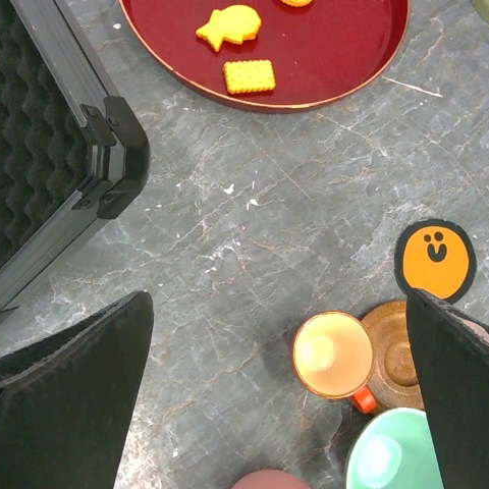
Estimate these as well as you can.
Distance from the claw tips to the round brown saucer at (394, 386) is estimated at 272 millimeters.
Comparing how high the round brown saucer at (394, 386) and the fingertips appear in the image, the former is lower.
